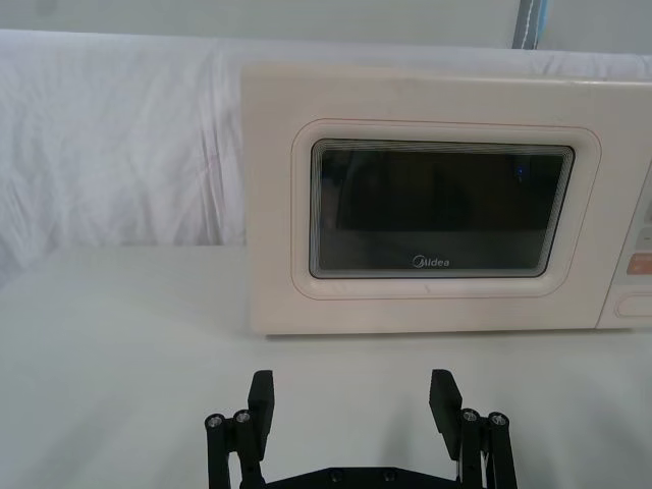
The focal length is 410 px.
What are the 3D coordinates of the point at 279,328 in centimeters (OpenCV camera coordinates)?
(-4.7, 7.9, 38.5)

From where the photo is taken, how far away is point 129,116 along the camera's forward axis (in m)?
0.623

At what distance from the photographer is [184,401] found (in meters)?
0.336

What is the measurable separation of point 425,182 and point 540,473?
9.19 inches

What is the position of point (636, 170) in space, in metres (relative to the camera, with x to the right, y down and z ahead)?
(0.272, -0.067, 0.354)

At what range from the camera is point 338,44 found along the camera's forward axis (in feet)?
2.022

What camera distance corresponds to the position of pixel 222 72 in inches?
24.07

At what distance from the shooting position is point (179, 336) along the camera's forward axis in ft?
1.365

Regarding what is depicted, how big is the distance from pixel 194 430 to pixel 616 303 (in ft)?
1.380

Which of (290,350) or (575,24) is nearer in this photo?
(290,350)

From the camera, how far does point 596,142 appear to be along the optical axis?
341 mm

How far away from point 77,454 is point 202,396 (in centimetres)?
9.3

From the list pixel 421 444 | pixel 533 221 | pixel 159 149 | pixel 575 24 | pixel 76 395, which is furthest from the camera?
pixel 575 24

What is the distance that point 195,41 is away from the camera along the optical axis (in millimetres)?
603

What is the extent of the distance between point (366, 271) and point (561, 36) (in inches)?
32.24

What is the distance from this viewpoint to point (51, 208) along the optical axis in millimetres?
661

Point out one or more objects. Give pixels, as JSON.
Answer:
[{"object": "wide cream pill-shaped button", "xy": [637, 306]}]

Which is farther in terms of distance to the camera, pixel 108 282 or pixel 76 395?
pixel 108 282
